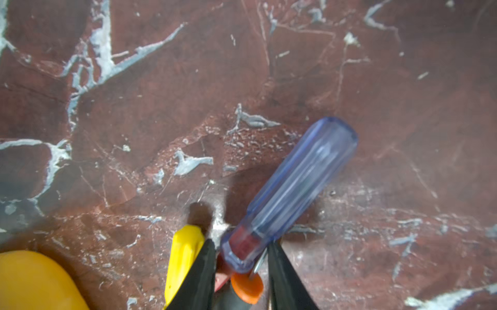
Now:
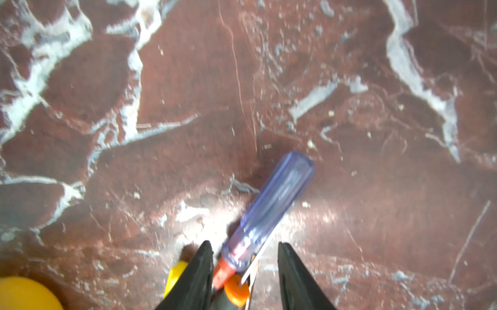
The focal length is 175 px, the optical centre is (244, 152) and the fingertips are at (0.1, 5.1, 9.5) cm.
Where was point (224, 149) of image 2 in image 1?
[224, 69]
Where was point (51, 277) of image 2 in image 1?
[58, 250]
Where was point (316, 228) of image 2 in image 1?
[364, 168]
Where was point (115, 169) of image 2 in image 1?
[97, 117]
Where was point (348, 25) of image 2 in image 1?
out of view
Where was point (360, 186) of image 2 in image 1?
[434, 95]
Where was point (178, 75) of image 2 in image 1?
out of view
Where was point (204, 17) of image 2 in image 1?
out of view
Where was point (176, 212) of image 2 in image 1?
[174, 164]
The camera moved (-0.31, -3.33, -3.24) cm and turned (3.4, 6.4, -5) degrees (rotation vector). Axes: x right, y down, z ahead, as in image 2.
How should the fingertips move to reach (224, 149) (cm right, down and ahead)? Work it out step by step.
Same point in image 1: (224, 69)
Lens distortion: small
Without the rotation = (224, 69) rotated by (-3.4, -6.4, 5) degrees = (212, 78)
Parallax in y = 78 - 149 = -71 px
Pixels from centre = 78 - 152 = -74 px
Depth = (focal length · move down - pixels from centre · move ahead) / parallax = (175 · (-3.33) - (-74) · (-3.24)) / (-71) = (-582.75 - 239.76) / (-71) = -822.51 / (-71) = 11.6 cm
Right of the camera = (x - centre x) · depth / focal length = (224 - 244) · 11.6 / 175 = -1.3 cm
Down from the camera = (y - centre y) · depth / focal length = (149 - 152) · 11.6 / 175 = -0.2 cm
From the fingertips = (right, down, depth) - fingertips = (-1.3, -0.2, 11.6) - (0.1, 5.1, 9.5) = (-1.4, -5.3, 2.1) cm
Is that point where the fingertips would close? no
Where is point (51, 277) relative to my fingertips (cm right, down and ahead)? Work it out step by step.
Same point in image 1: (58, 250)
Lens distortion: small
Without the rotation = (58, 250) rotated by (-3.4, -6.4, 5) degrees = (-8, 259)
Parallax in x = -8 - 51 = -59 px
Pixels from centre = -8 - 244 = -252 px
Depth = (focal length · move right - pixels from centre · move ahead) / parallax = (175 · (-0.31) - (-252) · (-3.24)) / (-59) = (-54.25 - 816.48) / (-59) = -870.73 / (-59) = 14.8 cm
Right of the camera ≈ -16.3 cm
Down from the camera ≈ 10.0 cm
From the fingertips = (right, down, depth) - fingertips = (-16.3, 10.0, 14.8) - (0.1, 5.1, 9.5) = (-16.4, 4.9, 5.3) cm
Is that point where the fingertips would close? no
